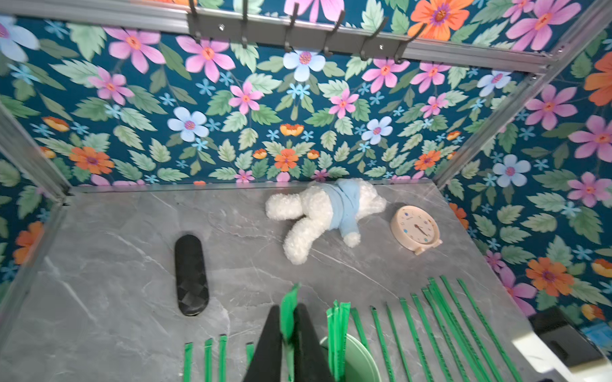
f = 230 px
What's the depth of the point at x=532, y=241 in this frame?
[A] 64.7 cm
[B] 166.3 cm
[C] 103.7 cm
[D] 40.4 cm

A

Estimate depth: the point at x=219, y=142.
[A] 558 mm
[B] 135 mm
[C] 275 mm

A

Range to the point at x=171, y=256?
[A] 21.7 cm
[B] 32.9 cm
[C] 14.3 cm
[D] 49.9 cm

D

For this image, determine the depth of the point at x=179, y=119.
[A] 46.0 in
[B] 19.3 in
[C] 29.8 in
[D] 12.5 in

B

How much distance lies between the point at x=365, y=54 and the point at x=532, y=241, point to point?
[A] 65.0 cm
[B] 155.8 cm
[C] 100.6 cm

A

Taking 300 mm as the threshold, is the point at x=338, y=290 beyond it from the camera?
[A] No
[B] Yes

B

